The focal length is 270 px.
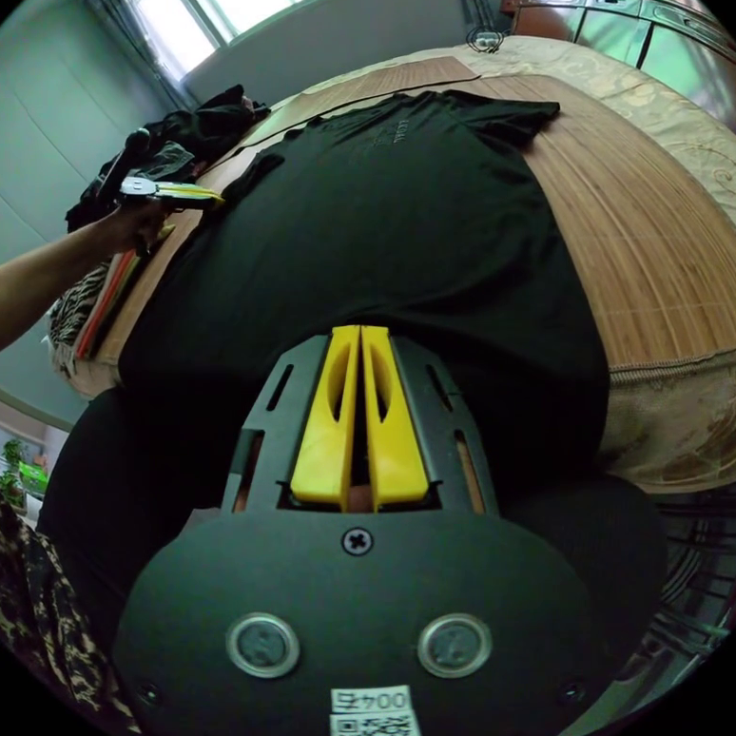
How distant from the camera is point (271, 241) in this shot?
29.7cm

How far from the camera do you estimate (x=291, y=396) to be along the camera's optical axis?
0.083m

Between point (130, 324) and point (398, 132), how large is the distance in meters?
0.623

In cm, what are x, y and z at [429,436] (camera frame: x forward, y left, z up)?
(7.3, -1.7, -2.0)

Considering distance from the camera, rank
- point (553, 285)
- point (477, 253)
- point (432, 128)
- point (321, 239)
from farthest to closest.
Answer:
point (432, 128)
point (321, 239)
point (477, 253)
point (553, 285)

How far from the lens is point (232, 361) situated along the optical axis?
0.754 feet

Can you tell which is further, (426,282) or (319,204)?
(319,204)

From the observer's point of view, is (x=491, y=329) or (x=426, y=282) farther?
(x=426, y=282)

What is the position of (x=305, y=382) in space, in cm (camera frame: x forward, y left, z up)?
(8.7, 2.1, -0.5)

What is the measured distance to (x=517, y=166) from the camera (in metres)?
0.207

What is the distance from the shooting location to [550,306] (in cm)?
14.7

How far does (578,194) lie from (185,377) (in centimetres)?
46.1

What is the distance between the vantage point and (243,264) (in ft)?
0.972

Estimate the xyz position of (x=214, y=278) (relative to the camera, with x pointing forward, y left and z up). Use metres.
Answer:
(0.313, 0.213, 0.119)

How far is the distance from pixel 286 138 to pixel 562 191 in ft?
2.252

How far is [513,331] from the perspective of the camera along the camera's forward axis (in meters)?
0.151

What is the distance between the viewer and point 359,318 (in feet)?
0.645

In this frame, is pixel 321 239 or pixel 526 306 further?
pixel 321 239

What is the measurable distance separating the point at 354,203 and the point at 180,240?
480 millimetres

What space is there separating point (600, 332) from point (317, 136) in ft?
2.139

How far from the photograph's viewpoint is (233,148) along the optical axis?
2.430 ft

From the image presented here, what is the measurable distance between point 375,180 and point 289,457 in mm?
340

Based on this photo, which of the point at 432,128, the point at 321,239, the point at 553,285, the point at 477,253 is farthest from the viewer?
the point at 432,128
